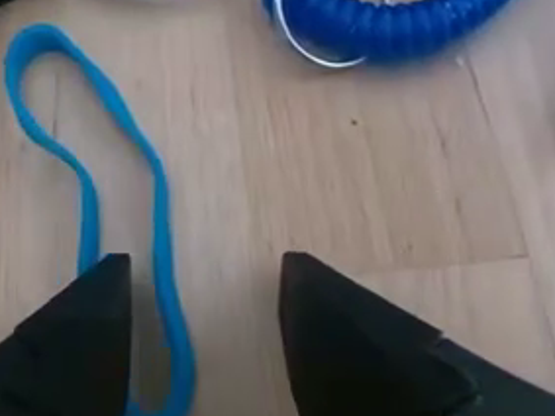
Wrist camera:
- How far away from the viewer does the surface at (114, 55) sit? (Unit: inches) Leave out the unit.
= 5.0
- How far away from the viewer does the surface at (63, 128) sit? (Unit: inches) Leave out the unit.
= 4.8
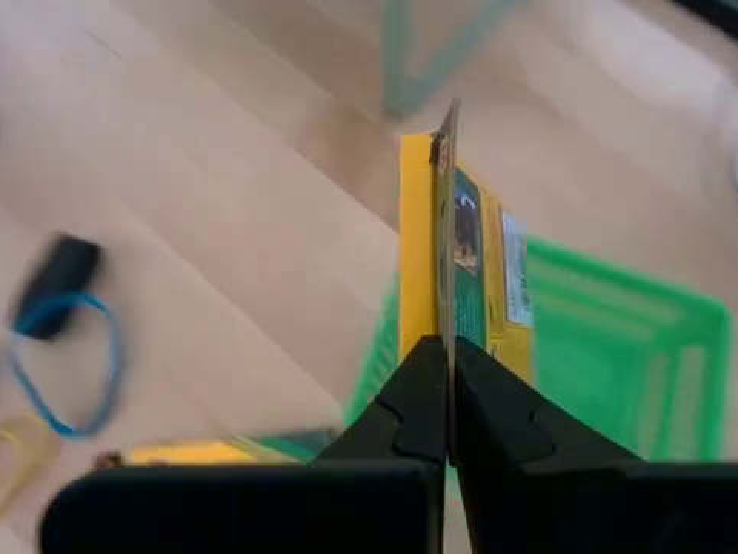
- How far away from the viewer does the tray located at (605, 354) sit? (Unit: inches) Leave out the unit.
= 10.5
- How far away from the viewer does the surface at (77, 51) sit? (Unit: inches) Leave out the unit.
= 13.4
